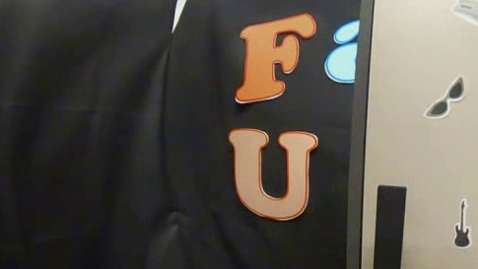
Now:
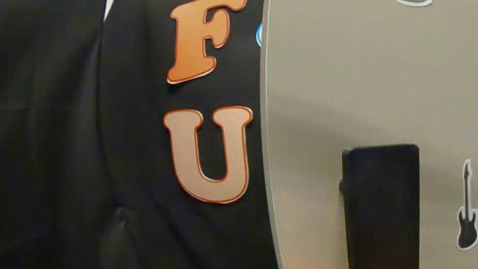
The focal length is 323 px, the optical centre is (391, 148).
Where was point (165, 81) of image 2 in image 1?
[232, 99]
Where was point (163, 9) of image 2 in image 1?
[232, 27]
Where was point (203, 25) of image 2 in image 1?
[273, 48]
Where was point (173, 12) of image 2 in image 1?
[243, 32]
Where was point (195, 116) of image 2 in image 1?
[261, 137]
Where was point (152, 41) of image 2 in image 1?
[220, 59]
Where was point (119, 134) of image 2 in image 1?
[182, 144]
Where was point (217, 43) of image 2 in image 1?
[286, 69]
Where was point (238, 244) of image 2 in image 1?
[285, 258]
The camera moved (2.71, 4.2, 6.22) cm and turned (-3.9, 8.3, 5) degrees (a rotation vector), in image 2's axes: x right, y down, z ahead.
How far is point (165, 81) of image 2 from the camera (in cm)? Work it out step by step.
Match in image 1: (232, 99)
Lens distortion: too large to triangulate
Estimated depth ~ 80.0 cm
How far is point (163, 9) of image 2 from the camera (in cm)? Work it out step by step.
Match in image 1: (232, 27)
Lens distortion: too large to triangulate
Estimated depth ~ 78.7 cm
